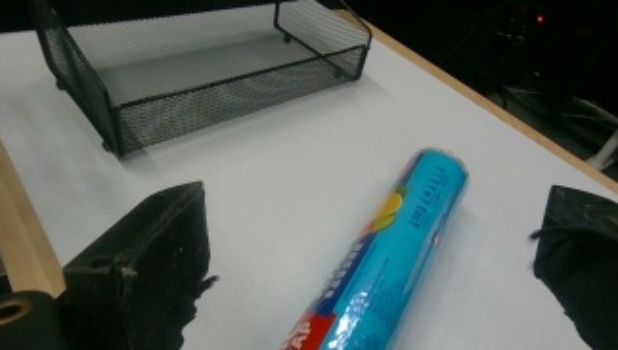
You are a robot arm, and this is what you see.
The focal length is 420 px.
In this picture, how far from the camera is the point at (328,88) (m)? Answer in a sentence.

Relative to the camera, the point at (328,88) sits at a depth of 0.52 meters.

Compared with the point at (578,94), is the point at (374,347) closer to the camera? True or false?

True

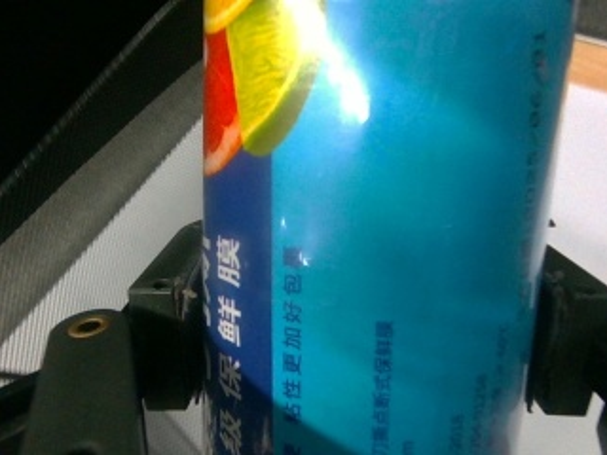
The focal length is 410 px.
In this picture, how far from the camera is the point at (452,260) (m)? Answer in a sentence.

Relative to the camera, the point at (452,260) sits at a depth of 0.05 meters.

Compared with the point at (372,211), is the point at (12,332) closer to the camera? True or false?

False

